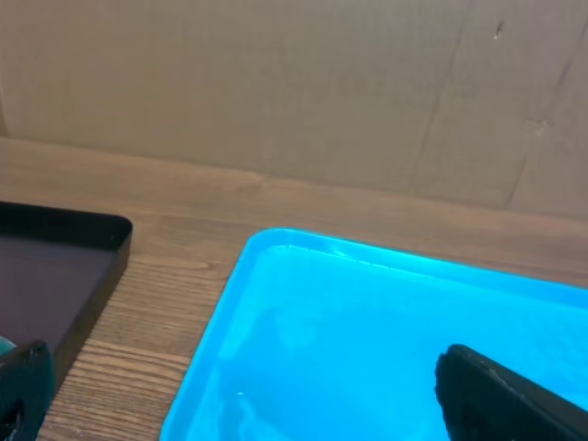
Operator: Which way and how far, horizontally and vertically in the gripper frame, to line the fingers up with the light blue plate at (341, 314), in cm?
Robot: Right by 8.5 centimetres, down by 15.9 centimetres
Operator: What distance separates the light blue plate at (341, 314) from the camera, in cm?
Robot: 35.6 centimetres
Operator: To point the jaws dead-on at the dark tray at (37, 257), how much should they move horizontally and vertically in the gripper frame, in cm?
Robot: Left by 20.1 centimetres, down by 12.6 centimetres
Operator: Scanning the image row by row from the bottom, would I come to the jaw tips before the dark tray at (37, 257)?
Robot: Yes
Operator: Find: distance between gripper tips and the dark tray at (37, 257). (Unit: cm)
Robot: 34.8 centimetres
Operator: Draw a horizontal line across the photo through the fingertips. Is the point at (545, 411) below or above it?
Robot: Below
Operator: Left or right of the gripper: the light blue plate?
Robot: Right
